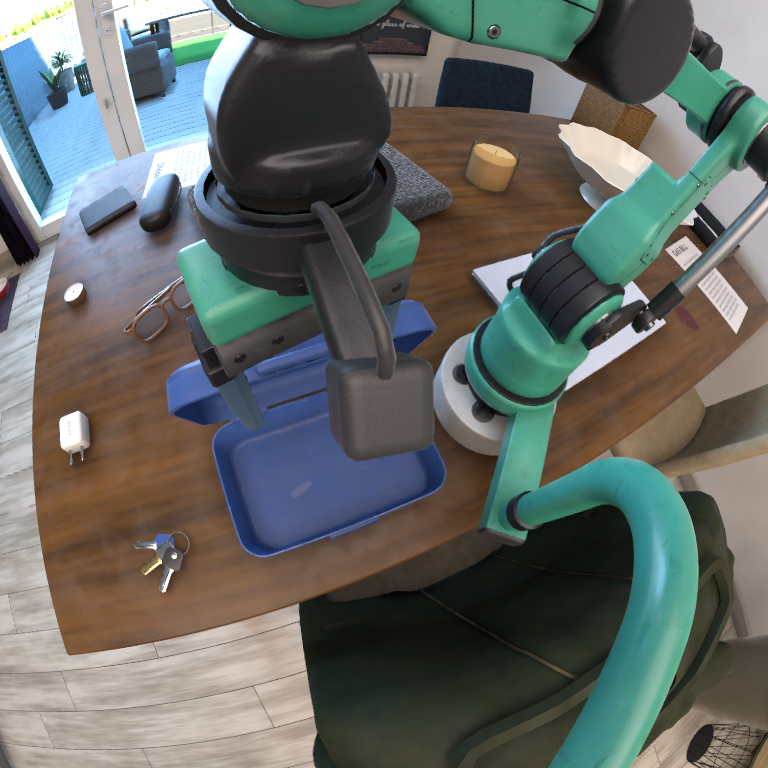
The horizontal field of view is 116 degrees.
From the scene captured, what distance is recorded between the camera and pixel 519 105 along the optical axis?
1157mm

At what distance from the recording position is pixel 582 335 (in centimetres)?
26.0

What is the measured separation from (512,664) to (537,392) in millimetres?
246

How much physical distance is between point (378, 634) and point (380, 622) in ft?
0.149

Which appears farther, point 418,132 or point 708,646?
point 418,132

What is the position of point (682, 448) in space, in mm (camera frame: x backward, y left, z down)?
(-798, -806, 174)

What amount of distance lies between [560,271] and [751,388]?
131.9 cm

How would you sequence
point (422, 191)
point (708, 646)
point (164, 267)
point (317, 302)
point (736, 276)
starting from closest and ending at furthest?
point (317, 302), point (708, 646), point (164, 267), point (422, 191), point (736, 276)

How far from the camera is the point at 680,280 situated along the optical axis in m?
0.224

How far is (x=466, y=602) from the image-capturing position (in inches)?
17.50

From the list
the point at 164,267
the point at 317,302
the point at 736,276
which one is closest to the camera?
the point at 317,302

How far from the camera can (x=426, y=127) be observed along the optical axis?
0.792 meters

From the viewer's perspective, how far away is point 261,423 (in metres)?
0.189

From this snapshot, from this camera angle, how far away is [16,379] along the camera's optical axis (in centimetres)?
111.8

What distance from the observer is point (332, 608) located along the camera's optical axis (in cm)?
51.3

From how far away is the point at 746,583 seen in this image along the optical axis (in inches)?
36.54

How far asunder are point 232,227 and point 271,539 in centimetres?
33.9

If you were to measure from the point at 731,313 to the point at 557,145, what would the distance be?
2.182 ft

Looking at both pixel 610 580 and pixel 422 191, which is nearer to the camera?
pixel 610 580

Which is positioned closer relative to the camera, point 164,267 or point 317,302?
point 317,302

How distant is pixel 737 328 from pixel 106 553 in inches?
48.83

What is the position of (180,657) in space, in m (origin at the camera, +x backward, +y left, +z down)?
(-0.816, 0.608, 0.817)

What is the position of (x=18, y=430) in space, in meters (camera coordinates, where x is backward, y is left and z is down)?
(-1.027, 1.479, 0.188)
